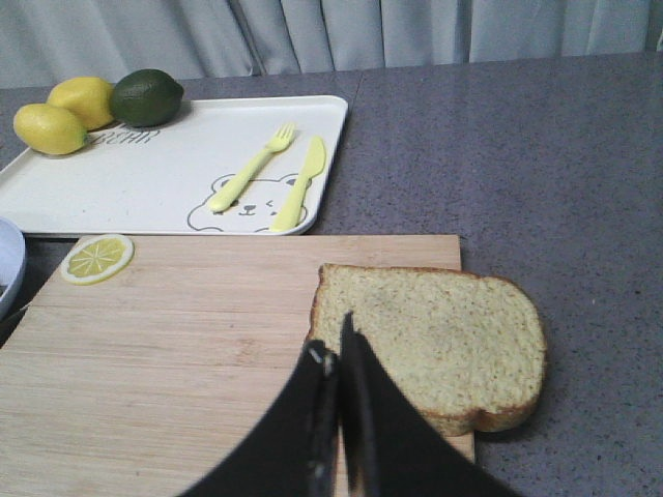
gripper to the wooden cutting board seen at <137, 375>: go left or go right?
left

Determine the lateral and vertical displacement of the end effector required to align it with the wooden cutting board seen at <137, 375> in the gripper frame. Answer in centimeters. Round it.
left 13 cm, down 13 cm

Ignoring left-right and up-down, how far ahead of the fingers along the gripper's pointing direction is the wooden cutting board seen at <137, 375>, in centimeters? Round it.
around 18 cm

